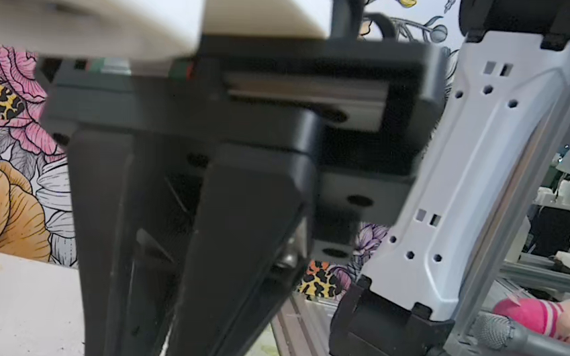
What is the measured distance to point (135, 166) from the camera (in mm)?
103

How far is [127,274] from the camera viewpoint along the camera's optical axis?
10.2 cm

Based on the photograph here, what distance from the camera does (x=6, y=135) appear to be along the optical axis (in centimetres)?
61.6

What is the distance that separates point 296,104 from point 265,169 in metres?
0.020

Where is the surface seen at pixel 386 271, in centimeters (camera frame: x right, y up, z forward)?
(7.6, -7.2, 39.4)

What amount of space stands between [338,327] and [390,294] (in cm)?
4.8

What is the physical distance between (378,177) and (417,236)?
28.2 cm

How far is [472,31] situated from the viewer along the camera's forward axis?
399 millimetres

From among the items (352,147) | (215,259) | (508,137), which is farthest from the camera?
(508,137)

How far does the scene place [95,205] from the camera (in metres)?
0.102

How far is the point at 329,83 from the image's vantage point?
0.111 m

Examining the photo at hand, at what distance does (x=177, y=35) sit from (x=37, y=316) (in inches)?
20.22

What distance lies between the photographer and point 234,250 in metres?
0.098

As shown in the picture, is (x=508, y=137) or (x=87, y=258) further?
(x=508, y=137)

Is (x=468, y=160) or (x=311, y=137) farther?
(x=468, y=160)

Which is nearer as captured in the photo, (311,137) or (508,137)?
(311,137)

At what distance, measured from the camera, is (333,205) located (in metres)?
0.134

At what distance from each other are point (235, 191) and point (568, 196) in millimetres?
1247

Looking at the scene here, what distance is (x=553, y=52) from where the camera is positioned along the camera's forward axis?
14.56 inches

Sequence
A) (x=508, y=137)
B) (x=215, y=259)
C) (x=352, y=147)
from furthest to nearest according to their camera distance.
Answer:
(x=508, y=137), (x=352, y=147), (x=215, y=259)

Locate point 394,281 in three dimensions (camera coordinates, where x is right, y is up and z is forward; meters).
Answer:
(0.081, -0.078, 0.390)

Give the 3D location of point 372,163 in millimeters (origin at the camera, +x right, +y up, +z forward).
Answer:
(19, 2, 120)
